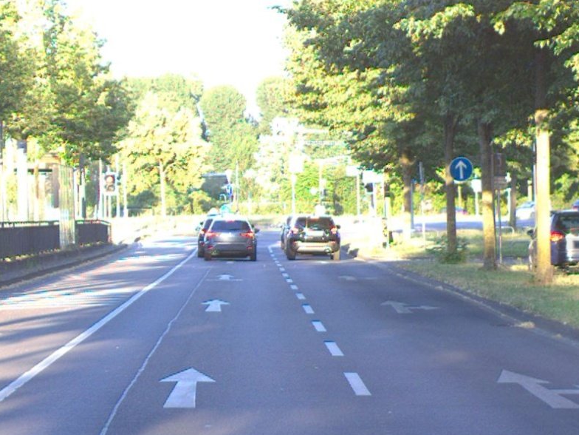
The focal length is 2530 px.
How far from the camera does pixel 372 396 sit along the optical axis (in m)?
20.4

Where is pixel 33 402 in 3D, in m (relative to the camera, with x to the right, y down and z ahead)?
(-2.00, 1.43, 19.72)

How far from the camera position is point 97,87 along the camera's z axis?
76218 mm

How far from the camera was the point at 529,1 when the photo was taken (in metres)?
38.5

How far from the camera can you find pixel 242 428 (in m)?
17.3

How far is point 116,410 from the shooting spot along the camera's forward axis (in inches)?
746

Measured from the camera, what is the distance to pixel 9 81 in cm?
5760

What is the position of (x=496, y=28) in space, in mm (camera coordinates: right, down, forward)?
(3548, -3208, 43492)

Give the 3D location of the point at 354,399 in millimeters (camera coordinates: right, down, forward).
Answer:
(518, 1427, 20056)

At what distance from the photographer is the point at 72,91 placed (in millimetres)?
67479

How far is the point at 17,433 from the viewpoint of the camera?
16938mm

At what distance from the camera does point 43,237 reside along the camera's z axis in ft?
212
